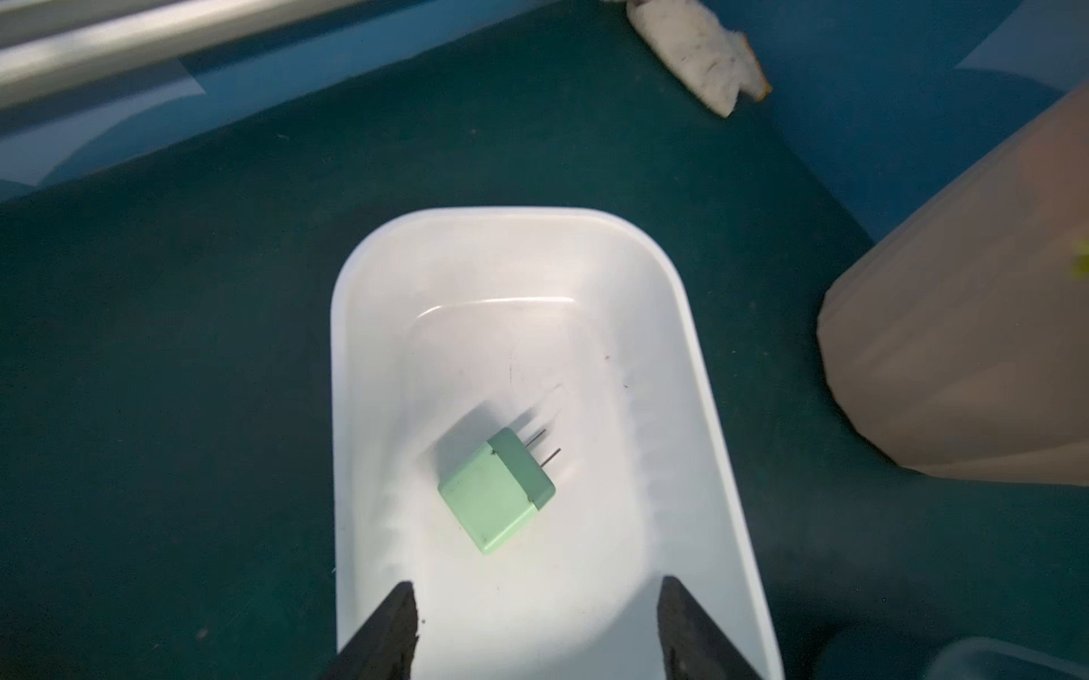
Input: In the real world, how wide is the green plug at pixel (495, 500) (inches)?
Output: Somewhere near 1.7 in.
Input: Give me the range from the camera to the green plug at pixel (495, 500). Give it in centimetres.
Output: It's about 18.1 cm away.
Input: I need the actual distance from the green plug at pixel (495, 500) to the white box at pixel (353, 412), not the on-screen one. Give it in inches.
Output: Around 2.9 in.
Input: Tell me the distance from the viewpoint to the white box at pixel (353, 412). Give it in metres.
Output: Roughly 0.150 m.
